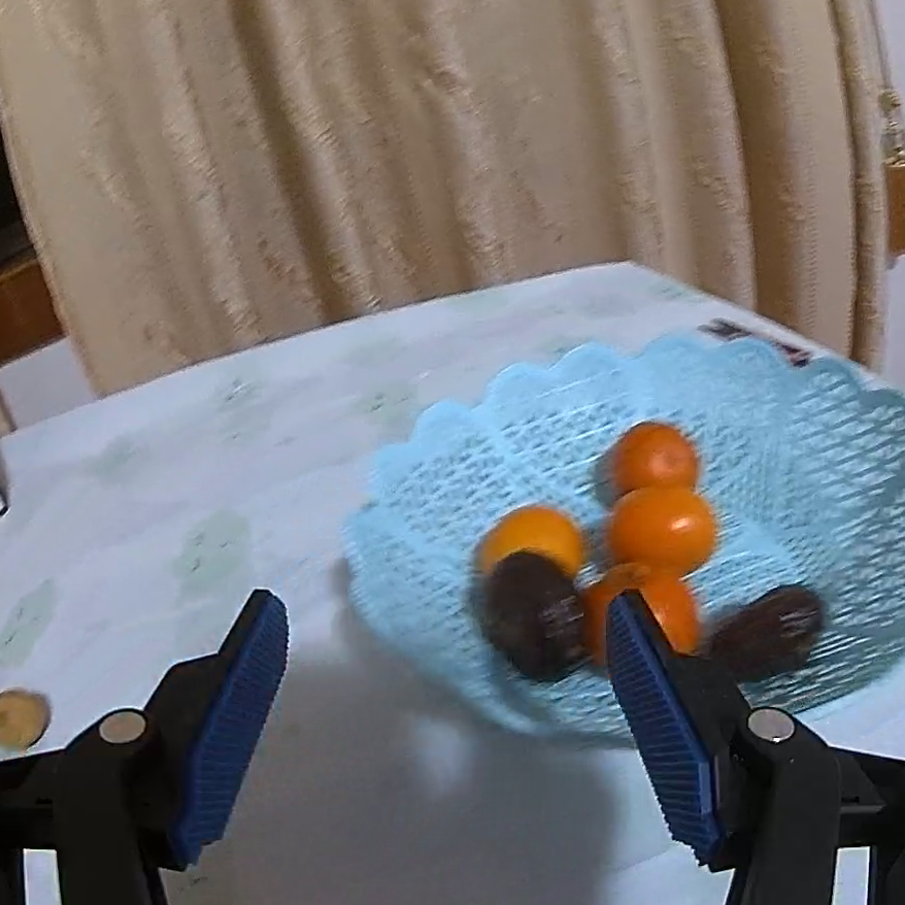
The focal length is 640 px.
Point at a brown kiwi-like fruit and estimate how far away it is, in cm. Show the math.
Location: (530, 602)
Opposite edges: (500, 652), (572, 582)
Size in the image = √((572 − 500)² + (652 − 582)²) = 100 px
True size ≈ 3.0 cm
Distance from the camera = focal length × true size ÷ size in the image = 640 × 3.0 ÷ 100 = 19.2 cm
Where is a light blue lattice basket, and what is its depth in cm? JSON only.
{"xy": [822, 485], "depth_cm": 22.5}
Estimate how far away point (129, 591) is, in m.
0.300
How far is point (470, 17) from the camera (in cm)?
66.0
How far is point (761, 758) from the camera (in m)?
0.066
